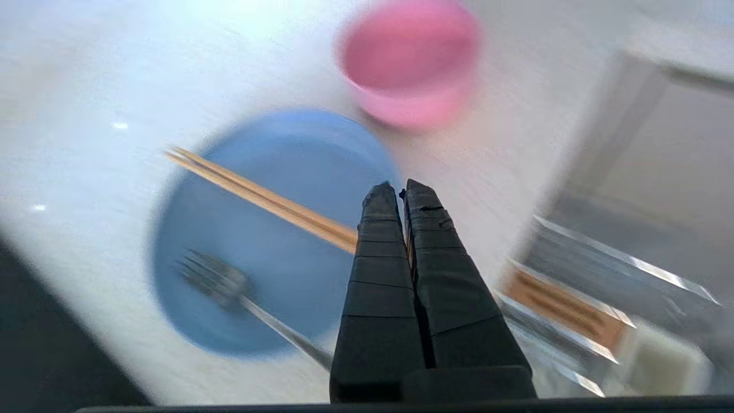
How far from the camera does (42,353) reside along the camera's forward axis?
0.26 m

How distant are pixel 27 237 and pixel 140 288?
0.420ft

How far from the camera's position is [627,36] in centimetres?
29.8

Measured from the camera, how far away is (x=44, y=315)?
0.27 meters

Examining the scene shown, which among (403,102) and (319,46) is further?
(319,46)

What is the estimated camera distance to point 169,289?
0.793 ft

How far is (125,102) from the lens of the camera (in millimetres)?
368

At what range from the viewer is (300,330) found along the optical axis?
22.9 centimetres

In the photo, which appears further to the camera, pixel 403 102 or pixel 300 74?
pixel 300 74

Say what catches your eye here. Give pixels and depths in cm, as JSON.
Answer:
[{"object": "fork", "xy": [229, 289], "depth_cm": 24.5}]

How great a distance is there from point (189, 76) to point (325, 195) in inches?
8.58

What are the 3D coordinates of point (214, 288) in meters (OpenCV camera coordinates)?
(-0.101, 0.051, 0.246)

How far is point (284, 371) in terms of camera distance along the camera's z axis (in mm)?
223

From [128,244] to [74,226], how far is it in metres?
0.06

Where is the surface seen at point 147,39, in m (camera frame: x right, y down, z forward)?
(-0.244, -0.193, 0.412)

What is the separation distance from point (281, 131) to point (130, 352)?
0.19 meters

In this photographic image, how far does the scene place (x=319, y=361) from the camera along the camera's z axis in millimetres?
222
